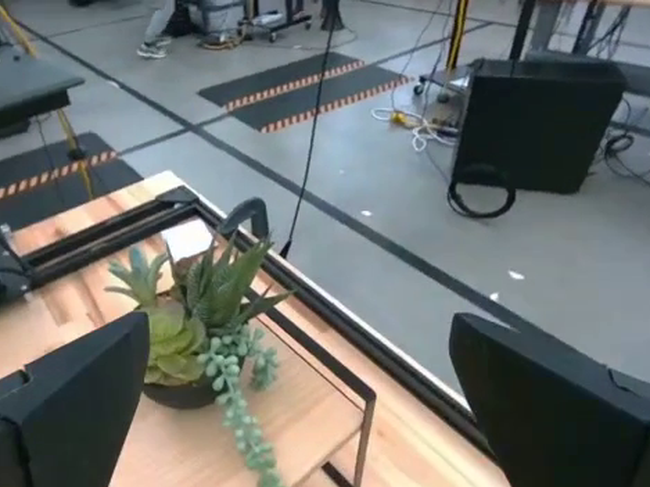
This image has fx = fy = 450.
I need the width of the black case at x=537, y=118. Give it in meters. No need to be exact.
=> Approx. 0.63 meters.
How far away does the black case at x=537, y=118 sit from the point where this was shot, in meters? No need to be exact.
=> Approx. 2.04 meters.
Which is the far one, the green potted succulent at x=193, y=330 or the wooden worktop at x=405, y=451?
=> The wooden worktop.
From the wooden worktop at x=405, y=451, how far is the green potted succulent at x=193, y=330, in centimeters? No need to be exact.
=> Approx. 29 centimeters.
